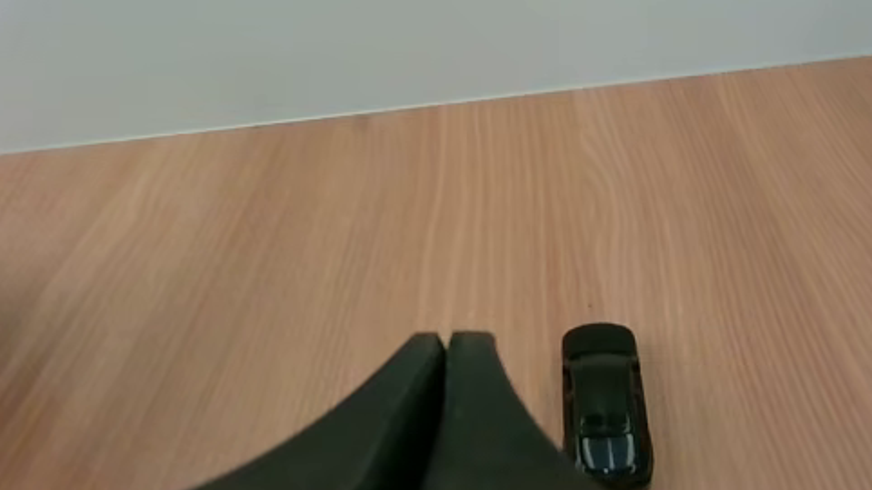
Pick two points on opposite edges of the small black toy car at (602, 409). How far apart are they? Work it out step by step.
Physical size: about 2.8 cm
Edges: (562, 416), (645, 403)
Size in the image = sqrt((645 - 562)^2 + (416 - 403)^2) = 84 px
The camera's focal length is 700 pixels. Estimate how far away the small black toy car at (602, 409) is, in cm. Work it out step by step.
Depth = focal length * physical size / size in the image = 700 * 2.8 / 84 = 23.3 cm
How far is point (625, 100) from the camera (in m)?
0.419
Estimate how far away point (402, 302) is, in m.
0.304
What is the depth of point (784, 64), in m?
0.429
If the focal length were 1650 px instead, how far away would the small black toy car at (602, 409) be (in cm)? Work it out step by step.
Depth = focal length * physical size / size in the image = 1650 * 2.8 / 84 = 55.0 cm
